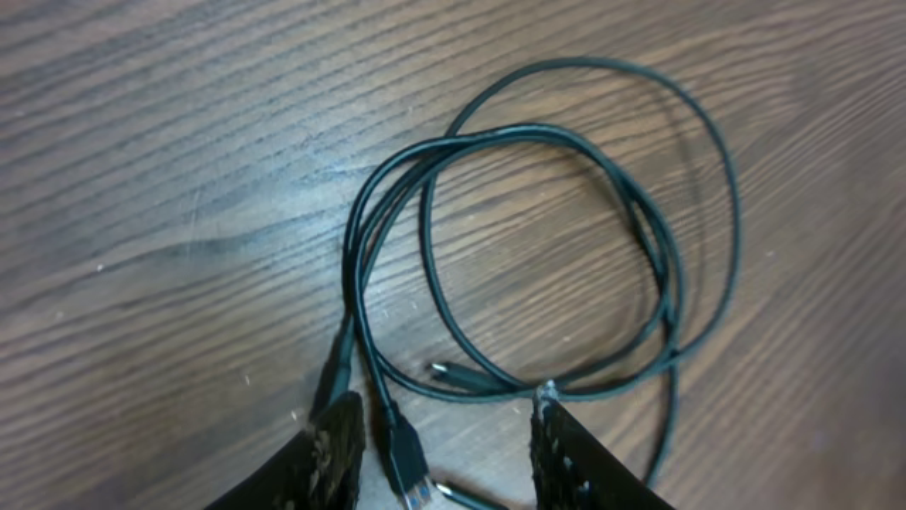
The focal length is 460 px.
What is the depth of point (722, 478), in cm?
25.5
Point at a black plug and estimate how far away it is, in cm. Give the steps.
Location: (401, 448)
Opposite edges: (384, 463), (422, 452)
Span in the image = √((422 − 384)² + (463 − 452)²) = 40 px
Actual span ≈ 1.6 cm
Distance = focal length × actual span / span in the image = 460 × 1.6 / 40 = 18.4 cm
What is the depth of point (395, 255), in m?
0.202
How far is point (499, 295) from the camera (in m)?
0.217
